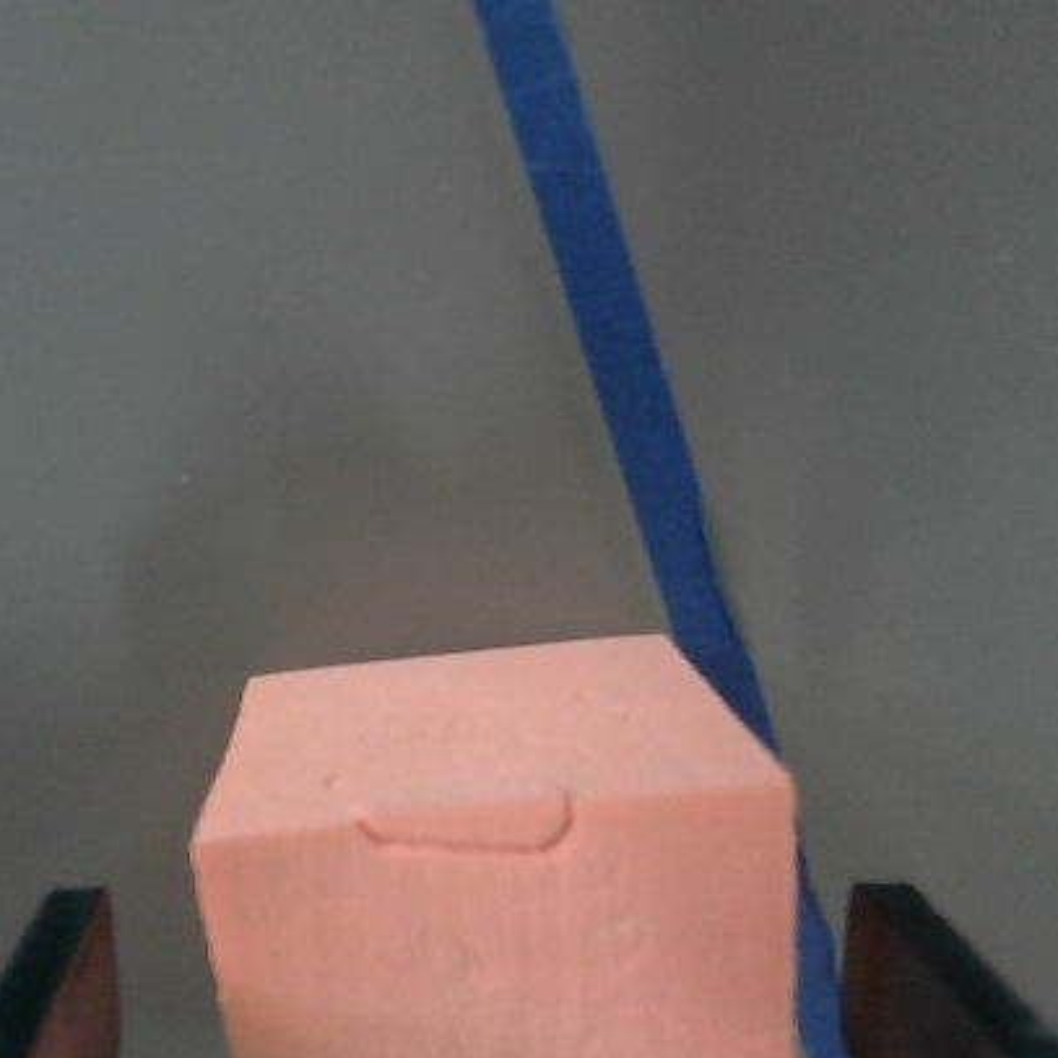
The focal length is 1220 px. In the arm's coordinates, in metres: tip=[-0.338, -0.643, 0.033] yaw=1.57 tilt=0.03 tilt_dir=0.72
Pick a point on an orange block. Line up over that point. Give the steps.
Orange block: pixel (500, 872)
Going straight down, the gripper lands at: (478, 914)
Offset right in the picture ≈ 0.000 m
Offset up in the picture ≈ 0.022 m
Picture right, in the arm's axes = (cos(yaw), sin(yaw)) = (cos(1.57), sin(1.57)) = (0.001, 1.000)
Picture up, in the arm's axes = (-sin(yaw), cos(yaw)) = (-1.000, 0.001)
Move = offset right × picture right + offset up × picture up = 0.000 × (0.001, 1.000) + 0.022 × (-1.000, 0.001) = (-0.022, 0.000) m
Target = tip + move = (-0.338, -0.643) + (-0.022, 0.000) = (-0.360, -0.643) m
Distance to move = √((-0.022)² + 0.000²) = 0.022 m
Lined up to begin with (within 0.02 m)? 0.022 ≥ 0.02, so no
